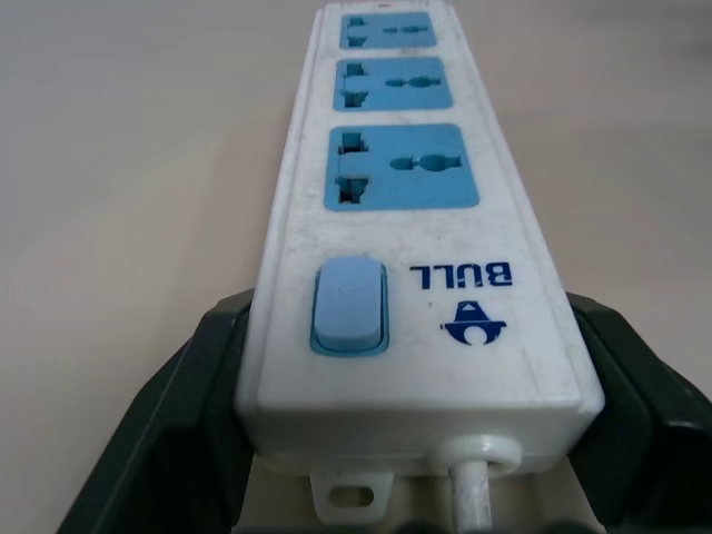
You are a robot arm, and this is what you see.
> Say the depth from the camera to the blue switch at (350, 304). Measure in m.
0.071 metres
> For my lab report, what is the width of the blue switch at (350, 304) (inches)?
0.4 inches
